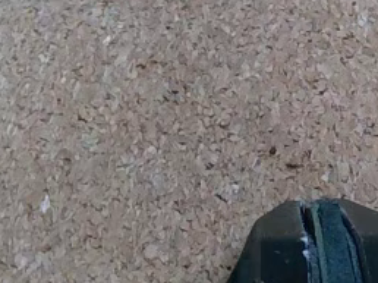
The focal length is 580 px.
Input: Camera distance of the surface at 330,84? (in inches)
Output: 4.5in
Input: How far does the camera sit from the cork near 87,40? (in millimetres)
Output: 132mm
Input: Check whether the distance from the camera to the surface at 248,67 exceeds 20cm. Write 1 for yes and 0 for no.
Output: 0
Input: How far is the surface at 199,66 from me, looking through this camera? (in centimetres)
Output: 12.2cm
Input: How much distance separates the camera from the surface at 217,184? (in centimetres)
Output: 11.0cm
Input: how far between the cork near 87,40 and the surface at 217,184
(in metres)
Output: 0.047m
